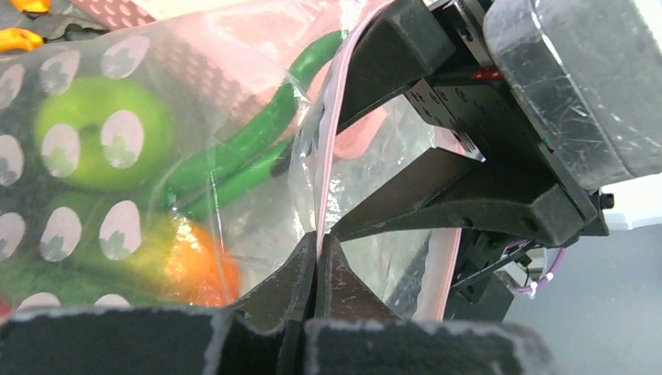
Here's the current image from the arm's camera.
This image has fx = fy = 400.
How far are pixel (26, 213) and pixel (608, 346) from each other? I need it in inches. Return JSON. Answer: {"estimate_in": 25.2}
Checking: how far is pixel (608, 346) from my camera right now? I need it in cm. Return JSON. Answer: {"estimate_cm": 50.6}
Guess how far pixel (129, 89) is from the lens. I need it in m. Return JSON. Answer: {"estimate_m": 0.247}
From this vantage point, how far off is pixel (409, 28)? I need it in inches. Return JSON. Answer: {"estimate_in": 4.6}
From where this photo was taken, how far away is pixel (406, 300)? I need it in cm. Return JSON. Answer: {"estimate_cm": 40.0}
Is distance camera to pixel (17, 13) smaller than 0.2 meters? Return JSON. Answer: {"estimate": false}
